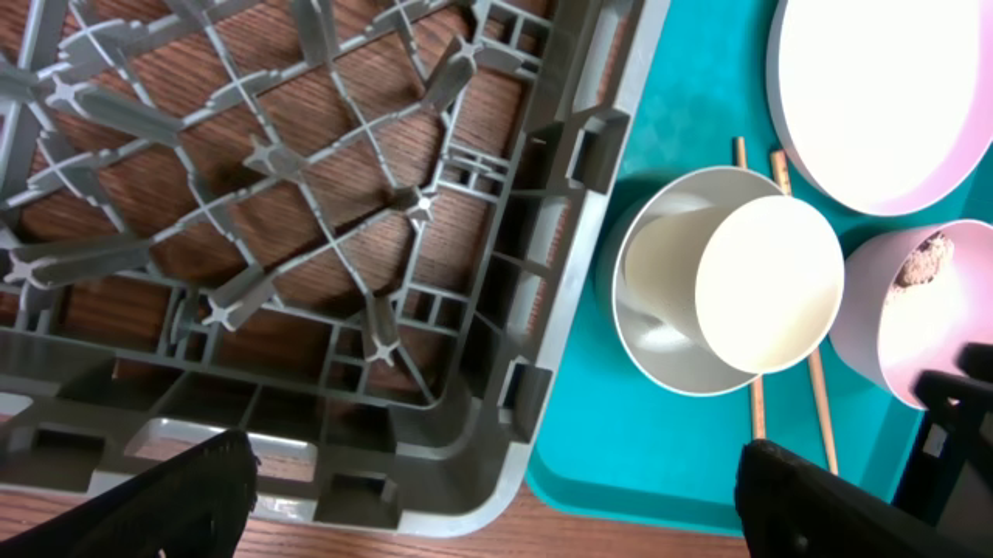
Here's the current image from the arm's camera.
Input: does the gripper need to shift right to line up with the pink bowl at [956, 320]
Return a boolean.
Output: true
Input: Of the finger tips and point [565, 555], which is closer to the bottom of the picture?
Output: point [565, 555]
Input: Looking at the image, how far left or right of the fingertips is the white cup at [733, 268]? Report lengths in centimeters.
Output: right 10 cm
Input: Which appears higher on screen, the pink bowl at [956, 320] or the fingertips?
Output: the pink bowl at [956, 320]
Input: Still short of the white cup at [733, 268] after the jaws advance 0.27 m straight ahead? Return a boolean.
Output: false
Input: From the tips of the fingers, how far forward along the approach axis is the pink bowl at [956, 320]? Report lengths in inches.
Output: 9 in
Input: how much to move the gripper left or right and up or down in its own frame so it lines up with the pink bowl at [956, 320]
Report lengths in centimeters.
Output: right 31 cm; down 10 cm
